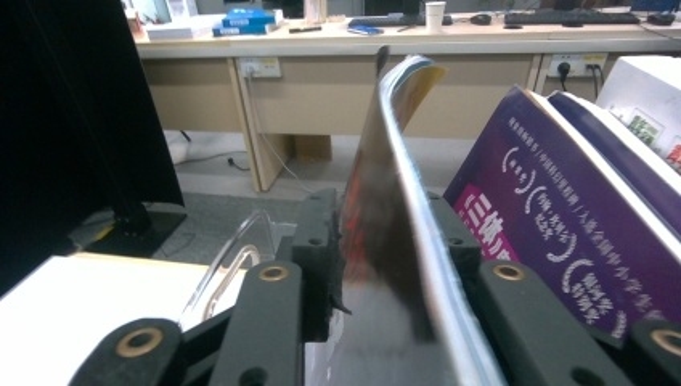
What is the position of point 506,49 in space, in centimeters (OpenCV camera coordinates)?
(56.8, -49.3, 118.2)

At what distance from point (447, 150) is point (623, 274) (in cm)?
205.6

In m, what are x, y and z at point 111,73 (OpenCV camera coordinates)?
(-0.775, -0.409, 1.174)

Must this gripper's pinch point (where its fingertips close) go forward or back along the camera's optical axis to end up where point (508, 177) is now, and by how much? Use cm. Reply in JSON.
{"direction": "forward", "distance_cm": 6.3}

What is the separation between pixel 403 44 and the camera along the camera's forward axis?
124.4 cm

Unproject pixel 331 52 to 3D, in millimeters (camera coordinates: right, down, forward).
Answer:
(-32, -532, 1311)

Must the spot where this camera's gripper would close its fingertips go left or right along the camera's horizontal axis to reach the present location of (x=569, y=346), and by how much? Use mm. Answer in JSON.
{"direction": "right", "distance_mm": 26}

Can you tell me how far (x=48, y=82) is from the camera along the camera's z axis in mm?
1136

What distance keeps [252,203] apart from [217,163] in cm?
53.0

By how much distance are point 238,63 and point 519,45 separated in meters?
1.049

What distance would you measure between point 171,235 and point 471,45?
1401mm

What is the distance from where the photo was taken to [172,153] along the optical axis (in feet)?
7.228

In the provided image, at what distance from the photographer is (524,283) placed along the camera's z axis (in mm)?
67

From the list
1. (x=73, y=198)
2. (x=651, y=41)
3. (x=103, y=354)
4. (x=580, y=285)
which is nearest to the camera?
(x=103, y=354)

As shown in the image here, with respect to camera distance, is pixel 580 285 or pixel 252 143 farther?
pixel 252 143

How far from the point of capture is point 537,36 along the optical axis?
1179mm

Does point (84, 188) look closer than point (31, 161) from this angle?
No

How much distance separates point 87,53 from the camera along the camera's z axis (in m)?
1.132

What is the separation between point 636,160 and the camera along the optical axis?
0.130 meters

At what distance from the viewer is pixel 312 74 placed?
1384 millimetres

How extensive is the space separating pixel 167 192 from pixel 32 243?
0.469 metres

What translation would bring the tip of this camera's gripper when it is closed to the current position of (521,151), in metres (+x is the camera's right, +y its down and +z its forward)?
(0.080, -0.027, 0.059)

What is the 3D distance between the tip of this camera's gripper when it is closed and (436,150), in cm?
205.4

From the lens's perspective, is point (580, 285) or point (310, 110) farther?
point (310, 110)

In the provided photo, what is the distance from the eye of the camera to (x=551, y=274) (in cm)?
12.8

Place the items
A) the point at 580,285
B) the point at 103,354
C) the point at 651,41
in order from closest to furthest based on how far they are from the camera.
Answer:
the point at 103,354
the point at 580,285
the point at 651,41

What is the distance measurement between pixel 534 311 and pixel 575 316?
7.2 centimetres
